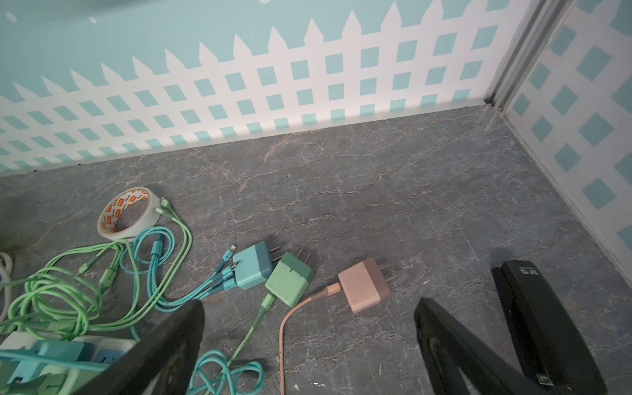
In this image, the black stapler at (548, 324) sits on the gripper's right.
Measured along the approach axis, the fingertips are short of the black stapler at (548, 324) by 0.06 metres.
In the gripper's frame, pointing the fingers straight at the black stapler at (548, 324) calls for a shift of 0.20 metres to the right and 0.09 metres down.
